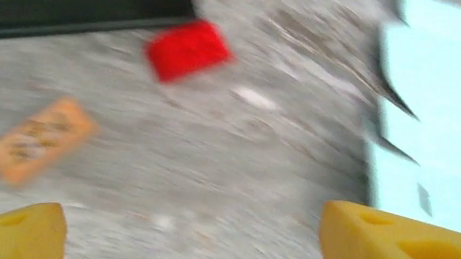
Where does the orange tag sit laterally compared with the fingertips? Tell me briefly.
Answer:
Something like 9.3 cm left.
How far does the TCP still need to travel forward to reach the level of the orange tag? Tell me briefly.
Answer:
About 11.8 cm.
